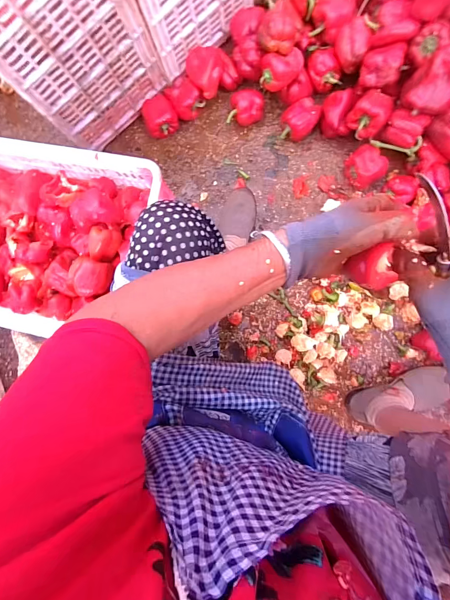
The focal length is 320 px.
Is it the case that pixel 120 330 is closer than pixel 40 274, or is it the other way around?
pixel 120 330

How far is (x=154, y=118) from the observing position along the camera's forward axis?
813mm

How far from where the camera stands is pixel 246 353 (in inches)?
32.60

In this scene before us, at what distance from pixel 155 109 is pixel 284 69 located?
1.073 feet

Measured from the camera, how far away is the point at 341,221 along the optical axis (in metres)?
0.300

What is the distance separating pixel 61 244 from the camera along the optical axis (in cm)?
67.1

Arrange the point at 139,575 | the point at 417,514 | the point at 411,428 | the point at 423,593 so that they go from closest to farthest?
the point at 139,575 < the point at 423,593 < the point at 417,514 < the point at 411,428

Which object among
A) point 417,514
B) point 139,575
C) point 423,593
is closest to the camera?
point 139,575

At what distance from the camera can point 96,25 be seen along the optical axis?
607 millimetres

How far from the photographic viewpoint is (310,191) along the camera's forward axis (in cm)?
83.1

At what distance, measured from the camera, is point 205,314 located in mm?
301

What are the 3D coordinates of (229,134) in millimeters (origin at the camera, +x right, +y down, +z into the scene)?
(10, -455, 865)

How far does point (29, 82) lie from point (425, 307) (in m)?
0.790

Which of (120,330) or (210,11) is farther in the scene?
(210,11)

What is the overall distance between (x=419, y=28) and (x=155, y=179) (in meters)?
0.618

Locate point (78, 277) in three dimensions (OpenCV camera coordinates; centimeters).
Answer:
(-29.6, -4.5, 62.6)

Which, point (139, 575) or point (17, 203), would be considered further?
point (17, 203)

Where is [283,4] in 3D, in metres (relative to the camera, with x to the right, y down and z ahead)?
(0.135, -0.687, 0.735)

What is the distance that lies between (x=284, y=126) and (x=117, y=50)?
43.5 cm

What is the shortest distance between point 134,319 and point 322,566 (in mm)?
208

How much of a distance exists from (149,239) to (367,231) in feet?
0.763

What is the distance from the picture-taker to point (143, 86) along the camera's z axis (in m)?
0.803

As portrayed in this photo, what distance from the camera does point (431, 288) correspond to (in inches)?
12.58
